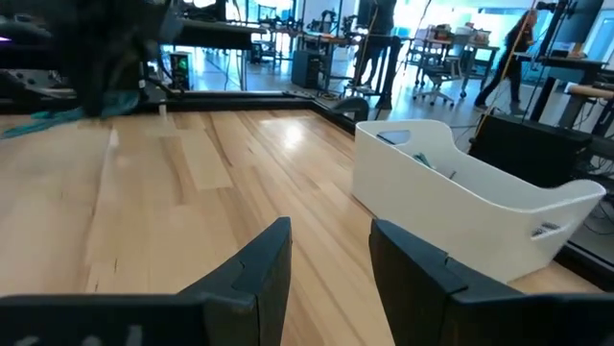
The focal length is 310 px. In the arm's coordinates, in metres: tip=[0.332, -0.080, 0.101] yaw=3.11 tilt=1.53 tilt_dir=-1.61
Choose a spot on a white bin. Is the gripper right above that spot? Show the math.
White bin: at (460, 192)
Spot straight below the gripper: below the picture
Offset right in the picture ≈ 0.109 m
Offset up in the picture ≈ 0.114 m
Picture right, in the arm's axes = (cos(yaw), sin(yaw)) = (cos(3.11), sin(3.11)) = (-1.000, 0.032)
Picture up, in the arm's axes = (-sin(yaw), cos(yaw)) = (-0.032, -1.000)
Move = offset right × picture right + offset up × picture up = 0.109 × (-1.000, 0.032) + 0.114 × (-0.032, -1.000) = (-0.113, -0.111) m
Goal = tip + move = (0.332, -0.080) + (-0.113, -0.111) = (0.219, -0.191) m
Length of the move = √((-0.113)² + (-0.111)²) = 0.158 m
Lined up (within 0.02 m)? 0.158 ≥ 0.02, so no
